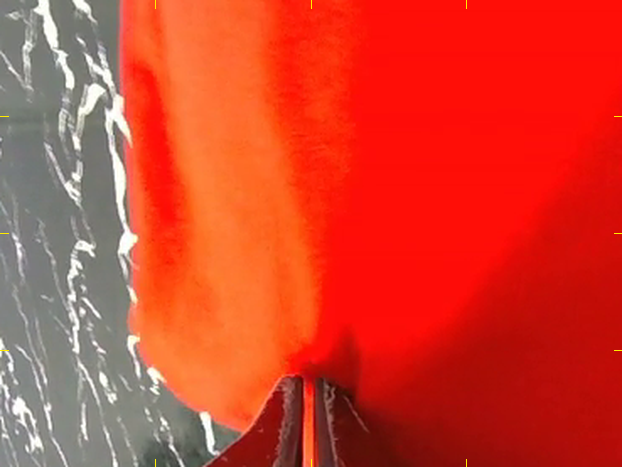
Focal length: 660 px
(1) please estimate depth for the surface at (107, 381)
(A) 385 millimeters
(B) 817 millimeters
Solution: (A)
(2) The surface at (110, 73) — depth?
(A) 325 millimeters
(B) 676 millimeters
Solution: (A)
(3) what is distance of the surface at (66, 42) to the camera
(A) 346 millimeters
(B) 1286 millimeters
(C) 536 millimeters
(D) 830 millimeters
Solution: (A)
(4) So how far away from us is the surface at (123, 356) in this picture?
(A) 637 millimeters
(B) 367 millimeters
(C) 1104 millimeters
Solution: (B)
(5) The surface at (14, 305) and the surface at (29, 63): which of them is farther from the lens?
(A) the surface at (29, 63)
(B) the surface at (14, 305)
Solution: (B)
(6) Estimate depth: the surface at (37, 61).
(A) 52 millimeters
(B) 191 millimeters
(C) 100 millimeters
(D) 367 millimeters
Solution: (D)
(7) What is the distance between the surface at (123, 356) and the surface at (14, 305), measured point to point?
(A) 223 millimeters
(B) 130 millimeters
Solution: (B)
